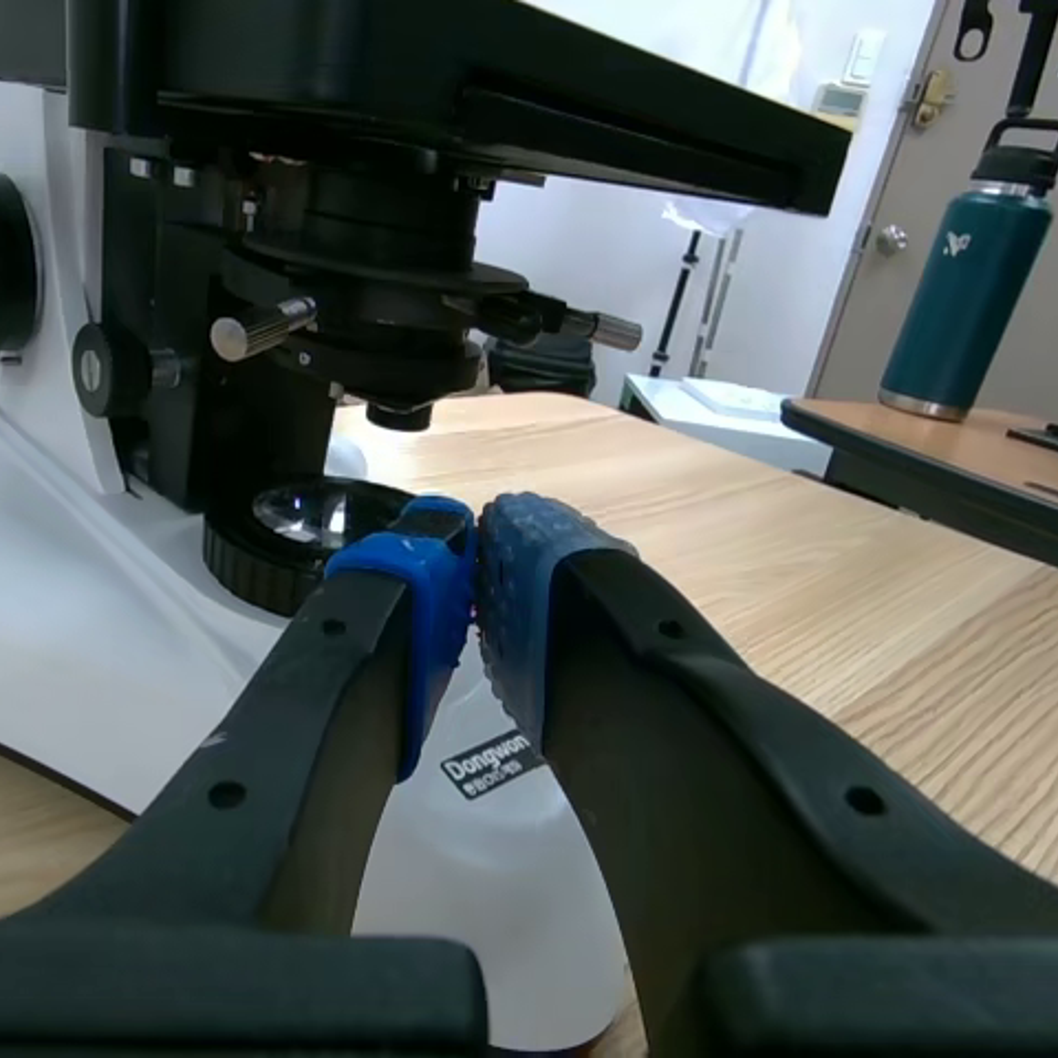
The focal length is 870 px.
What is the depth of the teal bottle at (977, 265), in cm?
85.2
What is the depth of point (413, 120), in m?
0.104
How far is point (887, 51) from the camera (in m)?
2.477
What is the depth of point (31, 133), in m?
0.224
